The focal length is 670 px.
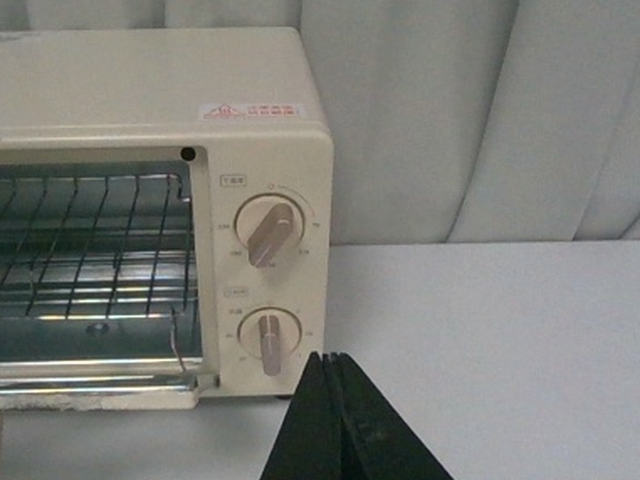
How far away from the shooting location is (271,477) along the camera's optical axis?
74 millimetres

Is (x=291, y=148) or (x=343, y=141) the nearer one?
(x=291, y=148)

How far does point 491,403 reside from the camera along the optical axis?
0.469 m

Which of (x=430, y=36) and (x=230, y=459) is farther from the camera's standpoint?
(x=430, y=36)

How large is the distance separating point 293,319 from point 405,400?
4.80 inches

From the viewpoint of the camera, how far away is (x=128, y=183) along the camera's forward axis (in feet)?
1.769

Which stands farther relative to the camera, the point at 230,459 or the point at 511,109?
the point at 511,109

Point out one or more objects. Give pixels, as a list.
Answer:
- oven [47, 106]

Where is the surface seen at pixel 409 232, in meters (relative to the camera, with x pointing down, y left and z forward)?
(-0.007, -0.080, 0.623)

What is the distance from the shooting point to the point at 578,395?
1.583ft

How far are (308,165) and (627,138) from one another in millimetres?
359

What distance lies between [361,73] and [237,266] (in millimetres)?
227

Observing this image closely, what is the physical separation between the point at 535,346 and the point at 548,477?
0.397 ft

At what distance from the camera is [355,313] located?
0.542 meters

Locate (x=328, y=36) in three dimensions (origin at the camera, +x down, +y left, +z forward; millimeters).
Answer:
(-152, -6, 497)

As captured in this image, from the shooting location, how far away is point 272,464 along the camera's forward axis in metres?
0.076

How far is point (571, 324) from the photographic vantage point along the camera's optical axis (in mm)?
546

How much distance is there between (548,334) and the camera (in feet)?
1.753
